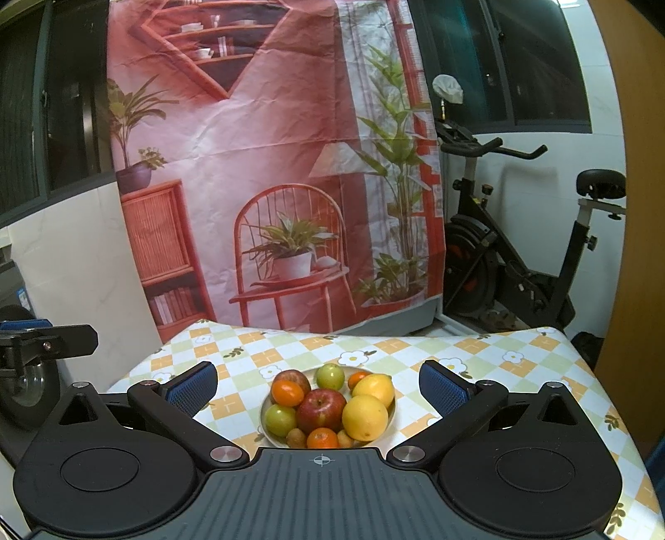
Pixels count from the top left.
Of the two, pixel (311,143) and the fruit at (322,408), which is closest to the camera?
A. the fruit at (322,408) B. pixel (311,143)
A
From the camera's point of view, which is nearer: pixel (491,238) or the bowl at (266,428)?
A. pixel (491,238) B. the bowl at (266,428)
B
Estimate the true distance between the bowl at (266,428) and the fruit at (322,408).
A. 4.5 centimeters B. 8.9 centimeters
B
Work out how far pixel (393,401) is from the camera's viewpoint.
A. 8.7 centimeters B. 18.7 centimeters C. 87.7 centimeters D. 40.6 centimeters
D
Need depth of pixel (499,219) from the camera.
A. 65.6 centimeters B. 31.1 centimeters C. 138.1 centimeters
C
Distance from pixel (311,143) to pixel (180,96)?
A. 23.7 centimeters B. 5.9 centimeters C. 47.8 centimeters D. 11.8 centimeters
C
